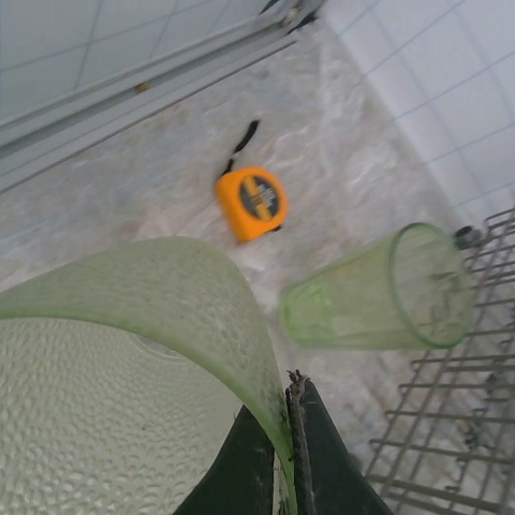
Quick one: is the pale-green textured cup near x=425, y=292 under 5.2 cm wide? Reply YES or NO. NO
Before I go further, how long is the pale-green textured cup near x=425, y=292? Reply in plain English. Estimated 14.5 cm.
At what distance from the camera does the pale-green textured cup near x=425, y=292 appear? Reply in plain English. Depth: 30.3 cm.
